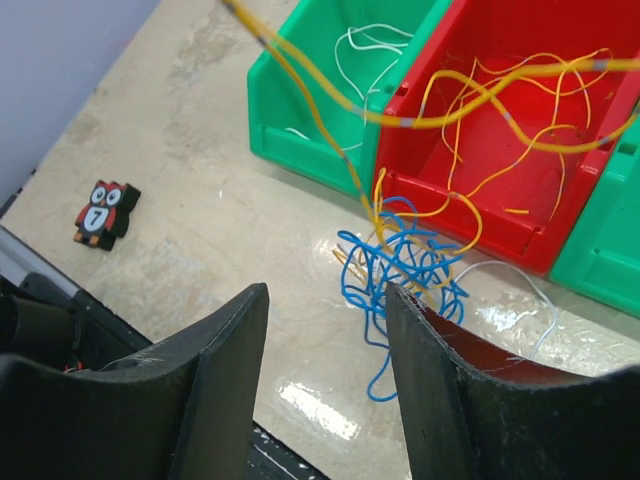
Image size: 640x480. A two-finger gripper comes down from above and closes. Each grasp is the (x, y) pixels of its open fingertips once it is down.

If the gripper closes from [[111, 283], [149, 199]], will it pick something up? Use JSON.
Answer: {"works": false, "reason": "misses"}

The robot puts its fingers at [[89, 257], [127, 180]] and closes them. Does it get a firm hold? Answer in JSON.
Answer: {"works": true}

